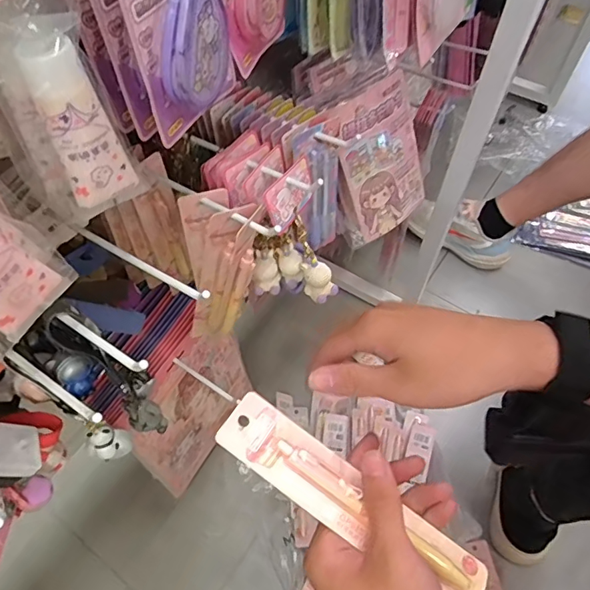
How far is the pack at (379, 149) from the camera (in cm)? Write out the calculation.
Edge pixels: (367, 87), (388, 233)
Physical size ≈ 18.5 cm
Size in the image = sqrt((388 - 367)^2 + (233 - 87)^2) = 148 px
Focal length ≈ 470 px
Distance = focal length * physical size / size in the image = 470 * 18.5 / 148 = 58.8 cm
